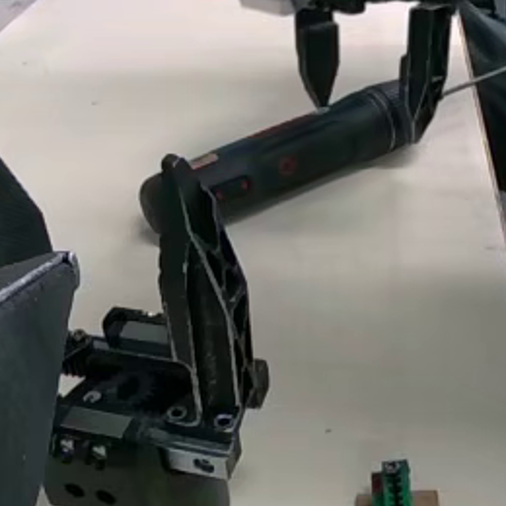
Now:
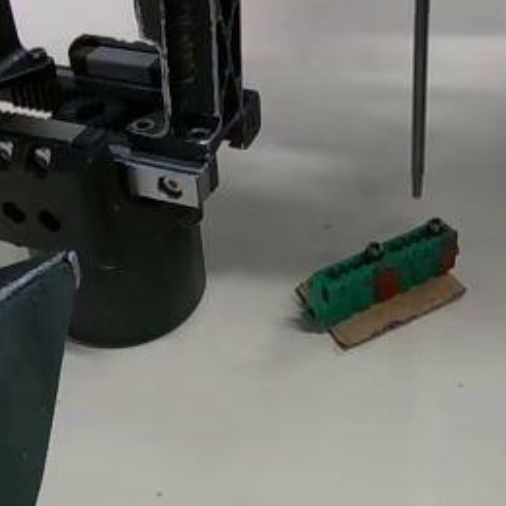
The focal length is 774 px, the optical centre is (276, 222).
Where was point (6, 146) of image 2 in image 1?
[68, 444]
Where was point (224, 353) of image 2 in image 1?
out of view
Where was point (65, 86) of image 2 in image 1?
[103, 361]
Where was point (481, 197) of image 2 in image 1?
[457, 390]
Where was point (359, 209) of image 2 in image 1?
[351, 410]
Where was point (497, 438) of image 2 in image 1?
out of view
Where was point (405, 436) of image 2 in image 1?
out of view
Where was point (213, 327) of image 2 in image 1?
out of view
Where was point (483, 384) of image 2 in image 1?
out of view
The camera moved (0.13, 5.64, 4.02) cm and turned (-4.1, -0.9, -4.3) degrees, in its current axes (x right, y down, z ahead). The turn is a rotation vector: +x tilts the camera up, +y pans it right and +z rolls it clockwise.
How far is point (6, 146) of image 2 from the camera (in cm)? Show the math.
Same point in image 1: (68, 444)
Lens distortion: small
With the camera's turn undone = (68, 444) rotated by (4.1, 0.9, 4.3) degrees = (71, 369)
Disparity in y = 369 - 146 = 223 px
Pixels from centre = 369 - 222 = 147 px
Depth = (focal length * move down - pixels from centre * move ahead) / disparity = (774 * 5.64 - 147 * 4.02) / 223 = (4365.36 - 590.94) / 223 = 3774.42 / 223 = 16.9 cm
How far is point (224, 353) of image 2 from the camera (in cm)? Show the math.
Same point in image 1: out of view, so can't triangulate
Depth: about 20.7 cm
